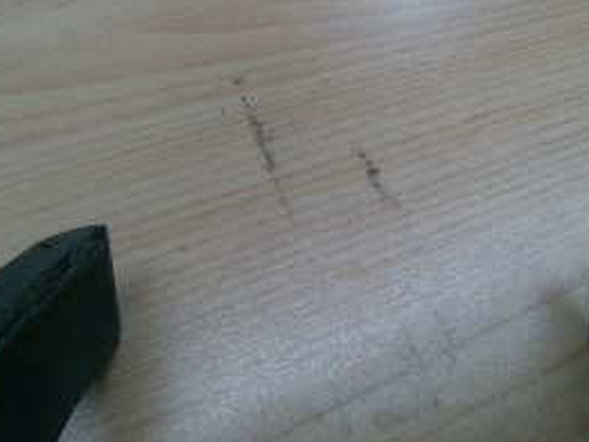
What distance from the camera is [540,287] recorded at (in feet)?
0.33

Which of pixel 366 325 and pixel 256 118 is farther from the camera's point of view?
pixel 256 118

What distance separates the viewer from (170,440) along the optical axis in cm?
8.9

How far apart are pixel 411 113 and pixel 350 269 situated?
4.3cm

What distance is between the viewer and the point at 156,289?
102mm

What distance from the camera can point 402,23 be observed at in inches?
5.21

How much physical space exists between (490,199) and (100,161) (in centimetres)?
9.0

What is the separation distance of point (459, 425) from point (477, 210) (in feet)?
0.15

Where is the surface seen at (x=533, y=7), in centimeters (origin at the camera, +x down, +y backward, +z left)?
(-6.0, -13.4, -6.7)

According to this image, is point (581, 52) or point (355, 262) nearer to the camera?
point (355, 262)

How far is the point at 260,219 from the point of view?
0.11 meters

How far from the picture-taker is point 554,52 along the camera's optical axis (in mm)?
126

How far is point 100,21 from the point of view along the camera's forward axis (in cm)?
13.6

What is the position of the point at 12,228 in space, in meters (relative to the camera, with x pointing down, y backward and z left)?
(0.002, -0.109, 0.062)

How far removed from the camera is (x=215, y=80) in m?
0.12

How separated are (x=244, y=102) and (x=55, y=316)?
0.07 m

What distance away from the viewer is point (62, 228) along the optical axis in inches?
4.27

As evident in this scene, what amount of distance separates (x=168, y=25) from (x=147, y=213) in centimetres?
5.8

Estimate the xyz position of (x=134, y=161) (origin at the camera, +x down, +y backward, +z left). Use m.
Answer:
(-0.014, -0.115, 0.038)

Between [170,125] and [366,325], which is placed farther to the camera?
[170,125]

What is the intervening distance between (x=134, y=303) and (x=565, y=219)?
0.09 m
